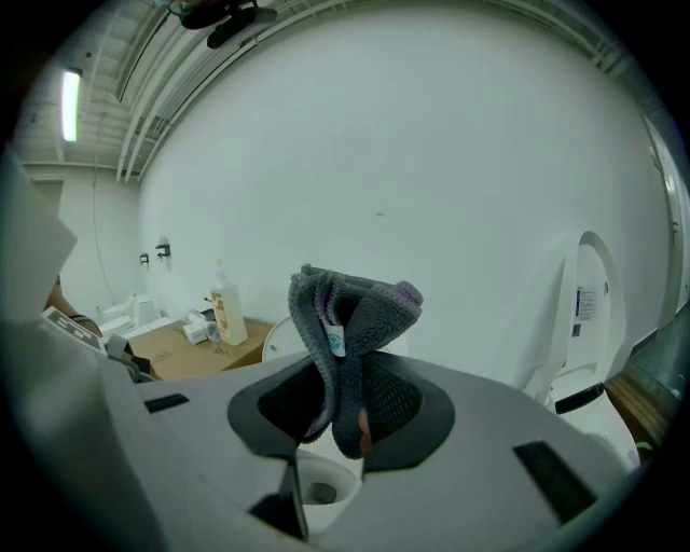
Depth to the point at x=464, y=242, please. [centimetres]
roughly 40.8 centimeters
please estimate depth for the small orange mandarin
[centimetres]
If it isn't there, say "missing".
missing
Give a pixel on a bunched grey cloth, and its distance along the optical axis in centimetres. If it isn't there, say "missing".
x=350, y=318, 9.7 centimeters
